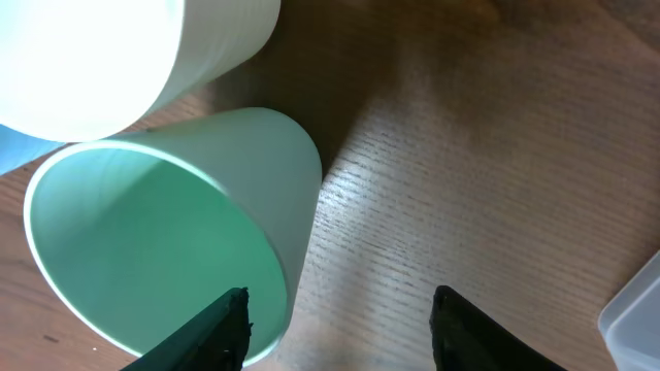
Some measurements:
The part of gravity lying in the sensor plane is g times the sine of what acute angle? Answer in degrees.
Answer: 27
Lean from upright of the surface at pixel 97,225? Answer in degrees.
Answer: 3
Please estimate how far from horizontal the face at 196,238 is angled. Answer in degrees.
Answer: 77
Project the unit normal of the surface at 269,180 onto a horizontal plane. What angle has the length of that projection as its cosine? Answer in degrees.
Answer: 7
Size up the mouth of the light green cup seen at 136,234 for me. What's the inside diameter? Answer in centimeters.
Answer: 7.1
